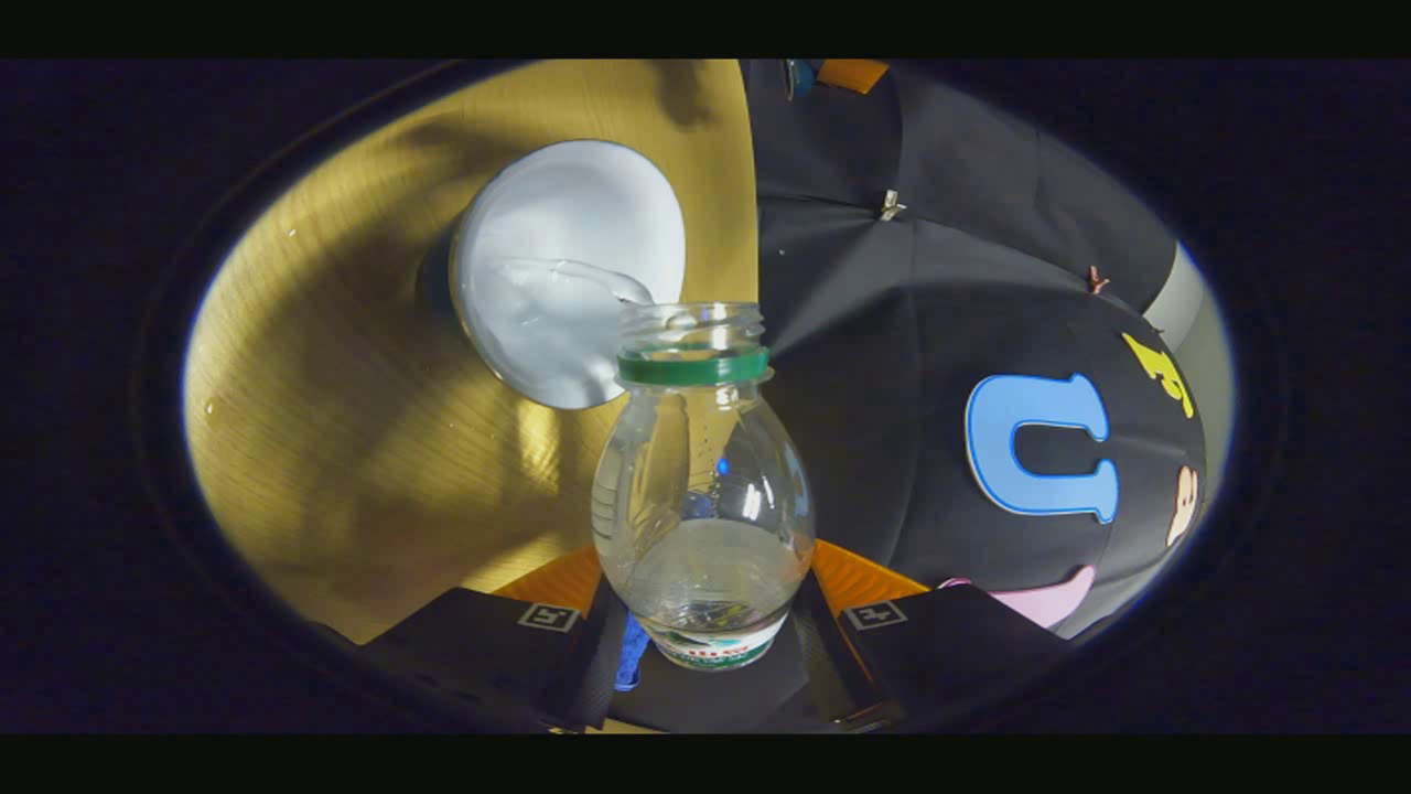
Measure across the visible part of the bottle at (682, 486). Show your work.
Actual size ≈ 5.9 cm
Edge pixels: (593, 486), (806, 486)
Apparent size = 806 - 593 = 213 px
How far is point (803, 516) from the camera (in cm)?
9.8
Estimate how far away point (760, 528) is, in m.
0.09
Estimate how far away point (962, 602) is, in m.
0.07
